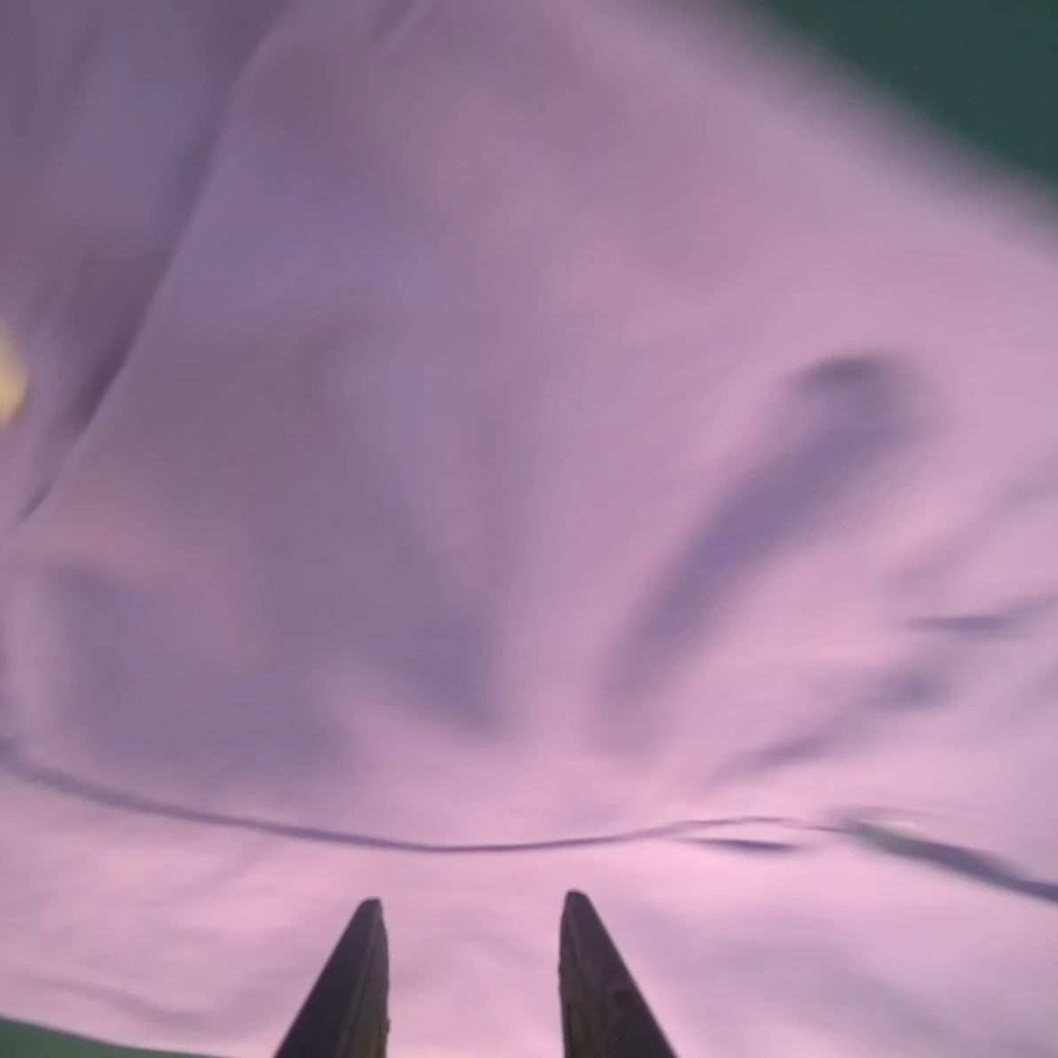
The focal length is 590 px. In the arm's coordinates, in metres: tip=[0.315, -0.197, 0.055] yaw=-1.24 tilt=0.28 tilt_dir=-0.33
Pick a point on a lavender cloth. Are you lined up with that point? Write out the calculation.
Lavender cloth: pixel (619, 494)
Where the gripper would land: (431, 747)
Error right in the picture: about 0.042 m
Error up in the picture: about 0.055 m
Picture right, in the arm's axes = (cos(yaw), sin(yaw)) = (cos(-1.24), sin(-1.24)) = (0.325, -0.946)
Picture up, in the arm's axes = (-sin(yaw), cos(yaw)) = (0.946, 0.325)
Move = error right * picture right + error up * picture up = 0.042 * (0.325, -0.946) + 0.055 * (0.946, 0.325) = (0.066, -0.022) m
New position = tip + move = (0.315, -0.197) + (0.066, -0.022) = (0.381, -0.219) m
Length of the move = sqrt(0.066^2 + (-0.022)^2) = 0.070 m
Lined up (within 0.02 m)? 0.070 >= 0.02, so no
